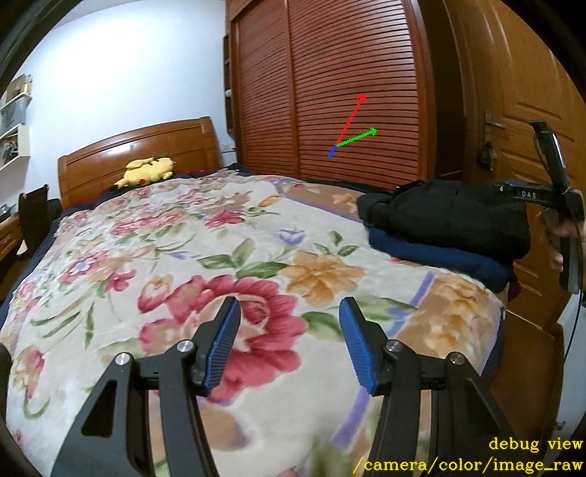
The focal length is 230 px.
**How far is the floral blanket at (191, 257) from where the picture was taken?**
It's 47.8cm away.

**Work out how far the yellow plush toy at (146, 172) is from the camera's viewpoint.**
Close to 129.2cm.

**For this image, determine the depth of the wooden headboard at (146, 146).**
Estimated at 139.5cm.

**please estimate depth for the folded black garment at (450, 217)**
About 32.4cm.

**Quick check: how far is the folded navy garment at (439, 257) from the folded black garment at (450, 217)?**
The distance is about 7.5cm.

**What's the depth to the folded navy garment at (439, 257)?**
34.2cm or so.

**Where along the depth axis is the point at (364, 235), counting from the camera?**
Looks like 49.2cm.

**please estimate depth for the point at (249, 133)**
Close to 146.3cm.

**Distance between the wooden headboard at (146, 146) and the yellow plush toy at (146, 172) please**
I get 31.5cm.

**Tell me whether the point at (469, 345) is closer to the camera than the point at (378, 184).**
Yes.

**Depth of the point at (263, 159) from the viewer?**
That's 141.2cm.

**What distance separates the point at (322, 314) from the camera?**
It's roughly 30.7cm from the lens.

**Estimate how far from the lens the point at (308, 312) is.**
31.5cm or so.

